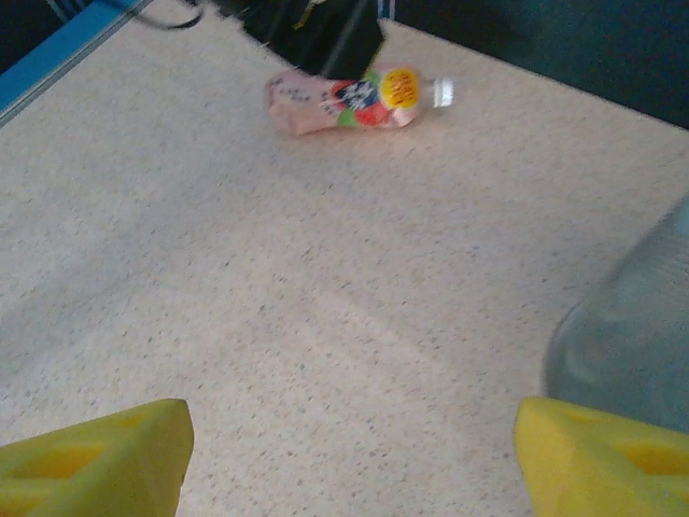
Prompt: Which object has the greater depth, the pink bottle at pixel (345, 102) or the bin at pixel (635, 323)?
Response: pink bottle

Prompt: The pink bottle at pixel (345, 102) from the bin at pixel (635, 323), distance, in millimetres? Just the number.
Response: 349

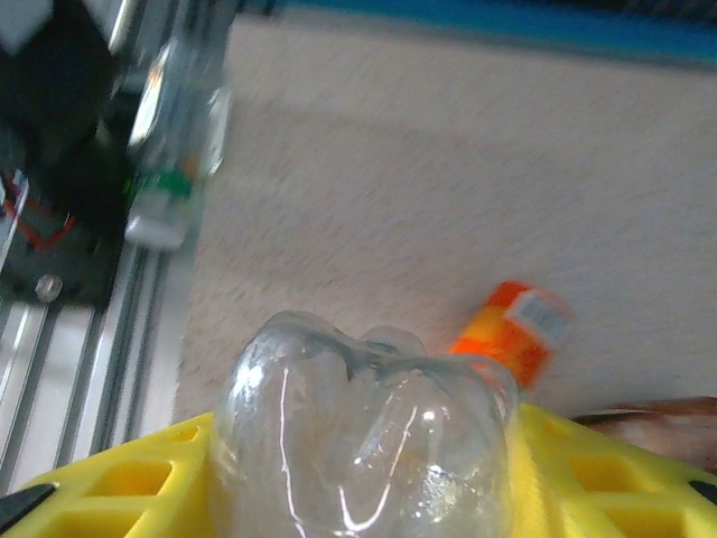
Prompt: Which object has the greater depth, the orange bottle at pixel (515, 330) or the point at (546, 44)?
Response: point at (546, 44)

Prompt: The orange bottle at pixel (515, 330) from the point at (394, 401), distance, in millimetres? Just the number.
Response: 228

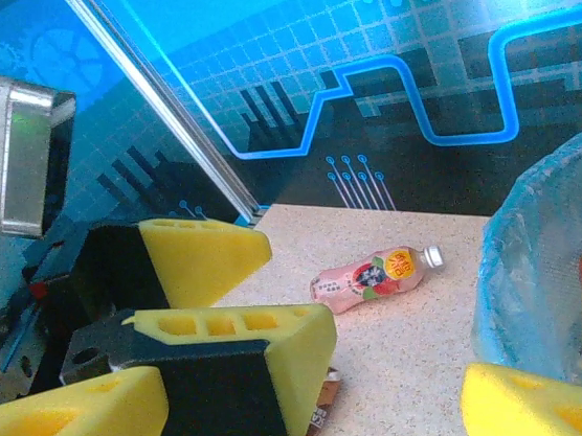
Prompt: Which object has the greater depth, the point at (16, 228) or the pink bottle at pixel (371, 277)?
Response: pink bottle at pixel (371, 277)

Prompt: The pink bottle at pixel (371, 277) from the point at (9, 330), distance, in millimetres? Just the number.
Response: 523

